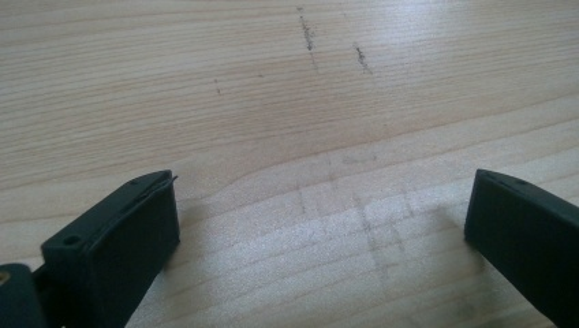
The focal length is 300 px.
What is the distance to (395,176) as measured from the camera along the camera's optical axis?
0.109 meters

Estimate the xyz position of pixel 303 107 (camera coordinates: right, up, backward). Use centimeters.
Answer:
(0.6, 2.3, -12.2)

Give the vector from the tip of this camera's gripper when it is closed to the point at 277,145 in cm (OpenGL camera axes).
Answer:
(-1.4, 1.5, -0.1)

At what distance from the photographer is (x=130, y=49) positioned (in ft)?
0.443

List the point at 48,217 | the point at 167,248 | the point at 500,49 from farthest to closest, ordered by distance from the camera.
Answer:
the point at 500,49 > the point at 48,217 > the point at 167,248

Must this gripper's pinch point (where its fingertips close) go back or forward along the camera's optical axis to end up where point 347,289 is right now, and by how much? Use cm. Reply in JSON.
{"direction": "back", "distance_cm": 2.0}

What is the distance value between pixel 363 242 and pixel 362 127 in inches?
1.77

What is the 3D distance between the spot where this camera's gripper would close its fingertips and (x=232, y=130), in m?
0.038

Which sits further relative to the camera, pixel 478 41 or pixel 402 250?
pixel 478 41

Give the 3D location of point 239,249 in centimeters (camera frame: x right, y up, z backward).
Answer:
(-1.7, -2.8, -9.9)

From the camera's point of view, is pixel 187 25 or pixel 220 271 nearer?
pixel 220 271

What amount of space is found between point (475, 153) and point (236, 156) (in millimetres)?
91

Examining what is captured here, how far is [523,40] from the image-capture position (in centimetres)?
13.7

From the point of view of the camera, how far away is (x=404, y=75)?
0.421 feet

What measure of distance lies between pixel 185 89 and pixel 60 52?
0.210 feet

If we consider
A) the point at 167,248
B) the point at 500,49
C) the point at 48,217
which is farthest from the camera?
the point at 500,49

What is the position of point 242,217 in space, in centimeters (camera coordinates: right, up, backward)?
(-1.6, -1.9, -10.3)

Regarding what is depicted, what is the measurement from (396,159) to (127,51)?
127 mm

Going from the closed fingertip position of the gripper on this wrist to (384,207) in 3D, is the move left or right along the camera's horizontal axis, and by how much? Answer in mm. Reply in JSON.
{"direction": "right", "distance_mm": 24}

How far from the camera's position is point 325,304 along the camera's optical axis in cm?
9.2

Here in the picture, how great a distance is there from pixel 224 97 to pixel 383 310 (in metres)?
0.098

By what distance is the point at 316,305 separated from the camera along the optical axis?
91 millimetres

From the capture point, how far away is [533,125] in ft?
0.387

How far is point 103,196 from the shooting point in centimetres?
10.5

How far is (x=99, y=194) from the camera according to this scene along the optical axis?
0.349 ft

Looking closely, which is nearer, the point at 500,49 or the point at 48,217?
the point at 48,217

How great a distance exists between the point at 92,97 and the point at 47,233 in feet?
0.186
